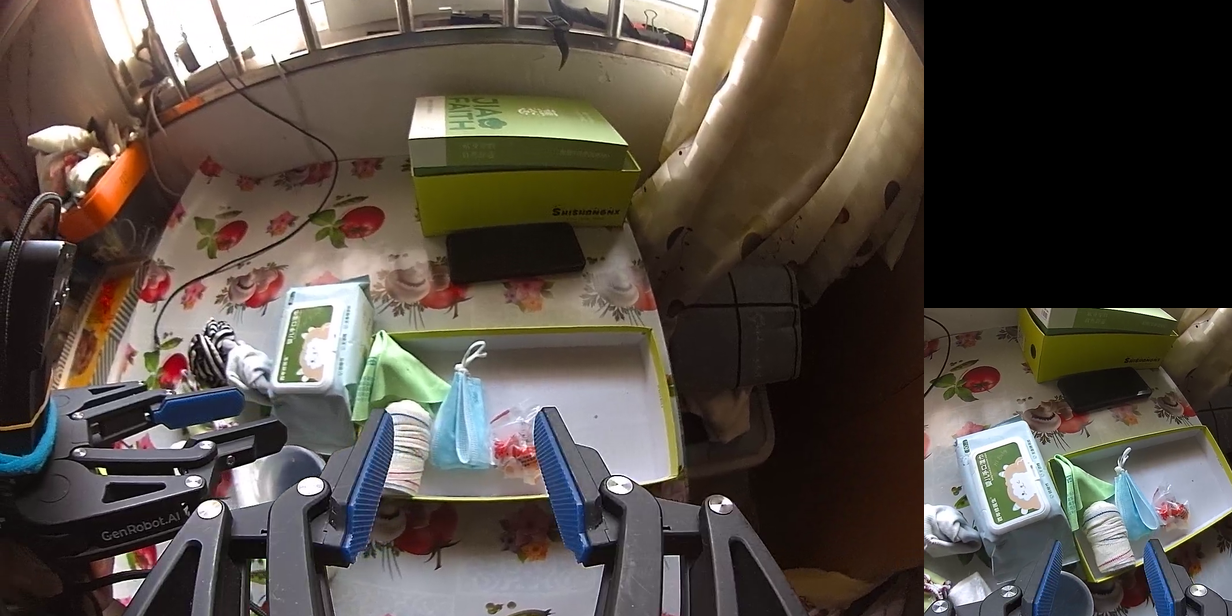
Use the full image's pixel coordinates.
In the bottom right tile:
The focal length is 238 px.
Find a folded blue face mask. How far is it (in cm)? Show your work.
Pixel: (1133, 504)
Opposite edges: (1114, 502), (1141, 491)
Apparent size = sqrt((1141 - 1114)^2 + (502 - 491)^2) = 29 px
Physical size: about 3.6 cm
Distance from the camera = focal length * physical size / apparent size = 238 * 3.6 / 29 = 29.5 cm
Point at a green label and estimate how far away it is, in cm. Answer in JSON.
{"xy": [1008, 487], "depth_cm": 21.9}
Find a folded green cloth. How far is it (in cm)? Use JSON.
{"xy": [1079, 485], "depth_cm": 26.5}
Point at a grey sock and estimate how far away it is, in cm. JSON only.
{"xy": [942, 527], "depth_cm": 20.3}
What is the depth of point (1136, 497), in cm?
29.3
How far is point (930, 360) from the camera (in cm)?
32.3
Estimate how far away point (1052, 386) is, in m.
0.370
